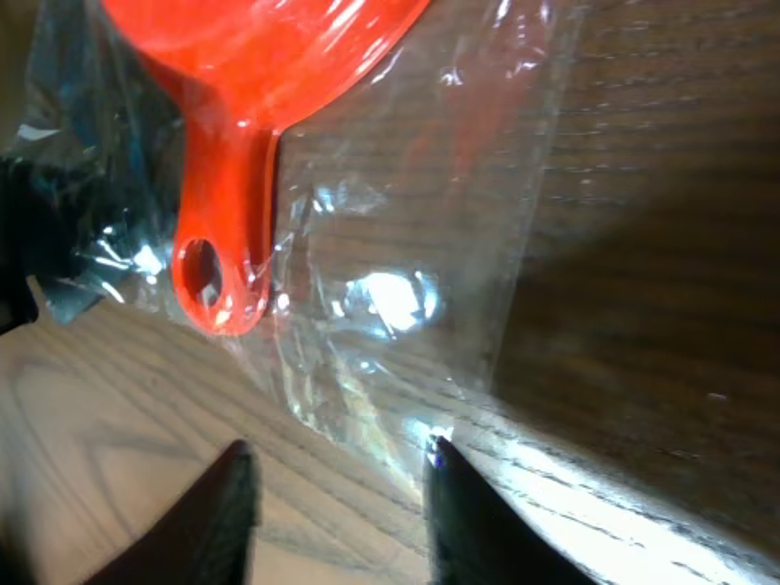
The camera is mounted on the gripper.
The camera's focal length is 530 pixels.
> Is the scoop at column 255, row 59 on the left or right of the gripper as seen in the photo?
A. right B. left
B
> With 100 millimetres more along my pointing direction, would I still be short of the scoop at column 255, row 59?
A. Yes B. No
B
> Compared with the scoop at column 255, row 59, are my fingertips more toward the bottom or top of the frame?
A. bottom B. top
A
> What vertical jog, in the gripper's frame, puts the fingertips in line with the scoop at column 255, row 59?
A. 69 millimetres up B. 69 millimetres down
A
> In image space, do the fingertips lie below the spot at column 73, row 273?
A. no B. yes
B
